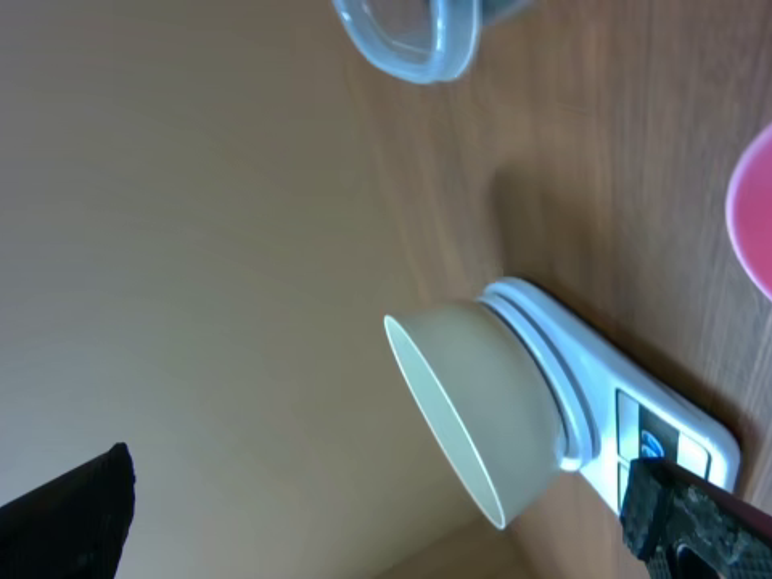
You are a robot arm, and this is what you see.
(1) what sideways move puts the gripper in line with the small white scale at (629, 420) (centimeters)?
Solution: right 13.4
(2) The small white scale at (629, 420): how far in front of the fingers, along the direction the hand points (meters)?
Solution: 0.161
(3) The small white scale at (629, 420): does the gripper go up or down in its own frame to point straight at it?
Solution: down
